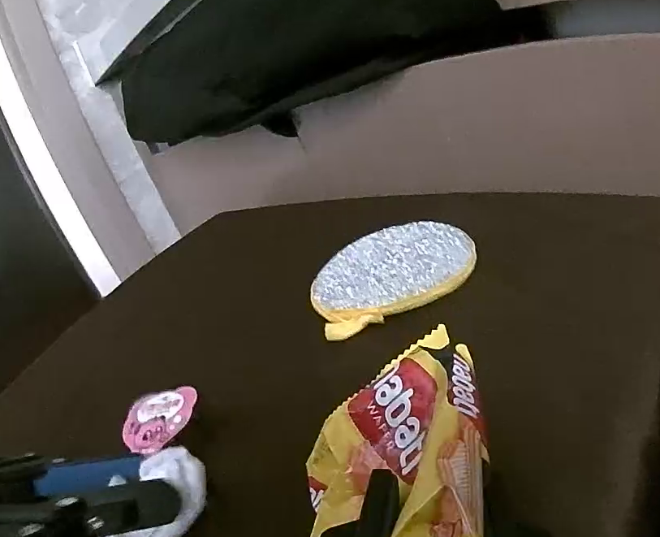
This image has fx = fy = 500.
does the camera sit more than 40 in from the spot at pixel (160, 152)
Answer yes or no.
no

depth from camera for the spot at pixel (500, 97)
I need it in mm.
357 mm

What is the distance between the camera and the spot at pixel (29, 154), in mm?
1946 mm

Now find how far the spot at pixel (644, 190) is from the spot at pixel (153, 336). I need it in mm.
401 mm

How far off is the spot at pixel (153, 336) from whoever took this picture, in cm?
40.6 cm

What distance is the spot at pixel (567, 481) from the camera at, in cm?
14.6 cm

